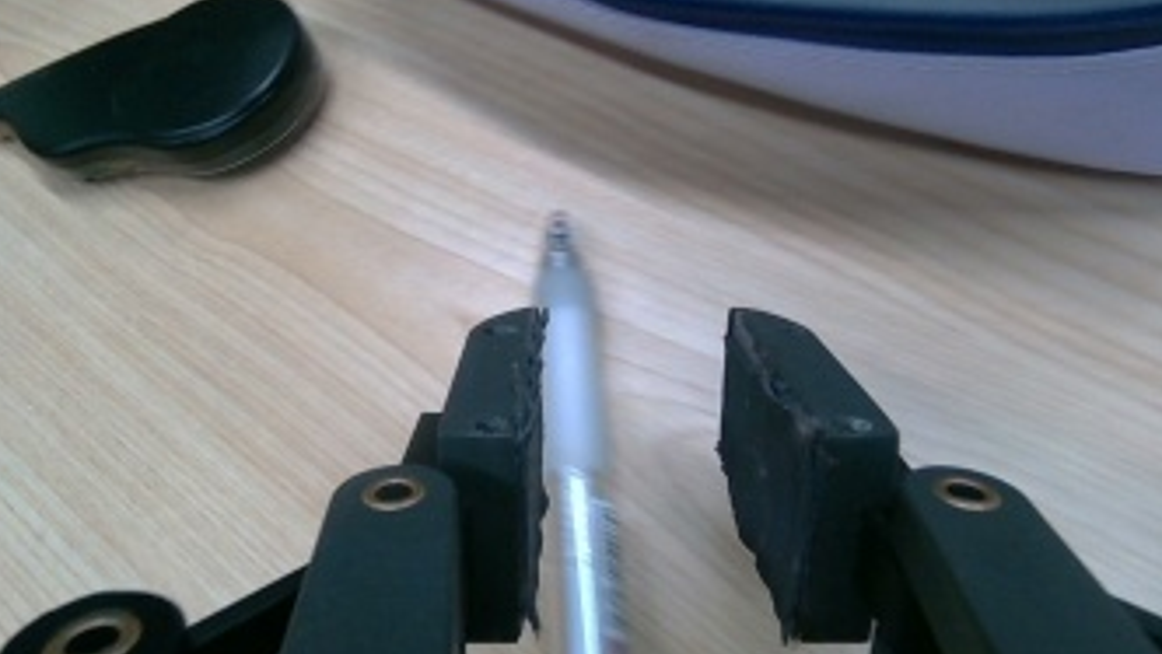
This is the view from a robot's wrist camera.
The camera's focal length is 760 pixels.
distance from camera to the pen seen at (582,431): 13.4 centimeters
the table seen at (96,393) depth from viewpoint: 15.9 centimeters
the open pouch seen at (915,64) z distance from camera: 12.0 centimeters
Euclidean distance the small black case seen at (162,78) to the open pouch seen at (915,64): 16.0 centimeters
